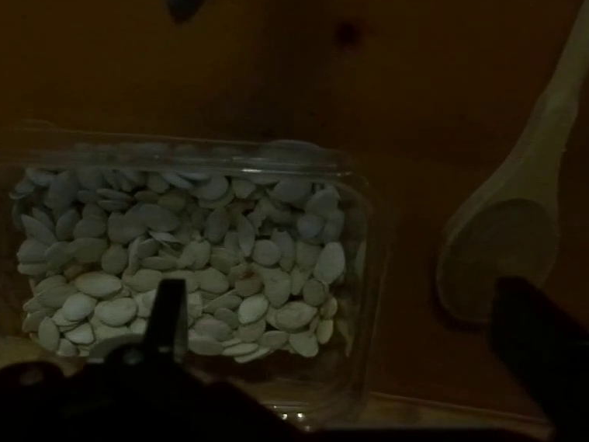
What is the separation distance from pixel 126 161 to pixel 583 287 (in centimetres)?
23.8

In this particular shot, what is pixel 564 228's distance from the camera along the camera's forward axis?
294 mm

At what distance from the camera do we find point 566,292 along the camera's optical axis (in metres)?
0.310

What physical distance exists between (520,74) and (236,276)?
0.156 m

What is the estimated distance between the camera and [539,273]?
304 mm

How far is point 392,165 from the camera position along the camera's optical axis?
27.9 centimetres

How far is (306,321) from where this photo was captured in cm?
27.7

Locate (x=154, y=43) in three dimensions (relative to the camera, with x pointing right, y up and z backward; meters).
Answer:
(-0.064, 0.081, -0.254)

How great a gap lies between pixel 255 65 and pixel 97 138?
86 mm

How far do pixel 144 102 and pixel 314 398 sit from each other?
18.8 cm

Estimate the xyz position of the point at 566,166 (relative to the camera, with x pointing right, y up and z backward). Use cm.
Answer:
(12.5, 2.5, -27.9)

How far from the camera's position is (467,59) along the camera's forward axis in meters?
0.257

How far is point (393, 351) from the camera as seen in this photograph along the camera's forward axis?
330 mm

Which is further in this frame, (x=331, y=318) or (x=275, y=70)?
(x=331, y=318)

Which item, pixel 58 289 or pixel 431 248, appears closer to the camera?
pixel 58 289

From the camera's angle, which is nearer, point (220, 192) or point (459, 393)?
point (220, 192)

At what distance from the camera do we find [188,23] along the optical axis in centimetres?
25.0
